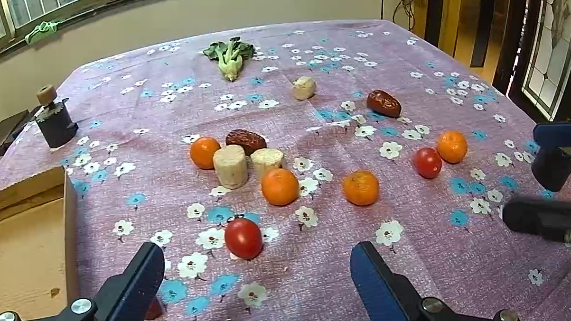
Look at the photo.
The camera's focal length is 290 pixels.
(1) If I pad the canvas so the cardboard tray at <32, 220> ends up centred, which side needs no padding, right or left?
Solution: right
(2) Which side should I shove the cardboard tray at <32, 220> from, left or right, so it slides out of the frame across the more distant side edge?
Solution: left
